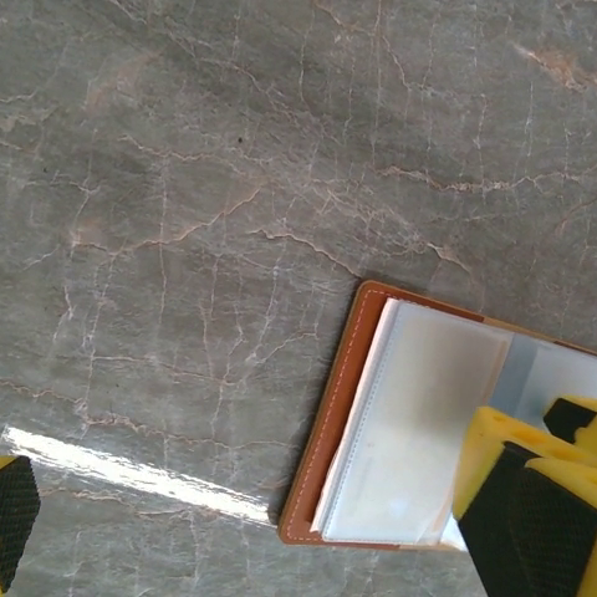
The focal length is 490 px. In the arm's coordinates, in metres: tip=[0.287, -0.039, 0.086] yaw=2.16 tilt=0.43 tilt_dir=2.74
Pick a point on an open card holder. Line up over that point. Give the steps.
Open card holder: pixel (411, 423)
Going straight down, the gripper lands at: (192, 358)
Offset right in the picture ≈ 0.080 m
Offset up in the picture ≈ -0.034 m
Picture right, in the arm's axes = (cos(yaw), sin(yaw)) = (cos(2.16), sin(2.16)) = (-0.556, 0.831)
Picture up, in the arm's axes = (-sin(yaw), cos(yaw)) = (-0.831, -0.556)
Move = offset right · picture right + offset up · picture up = 0.080 · (-0.556, 0.831) + (-0.034) · (-0.831, -0.556) = (-0.016, 0.085) m
Goal = tip + move = (0.287, -0.039) + (-0.016, 0.085) = (0.271, 0.046) m
Length of the move = √((-0.016)² + 0.085²) = 0.086 m
Lined up to begin with (within 0.02 m)? 0.086 ≥ 0.02, so no
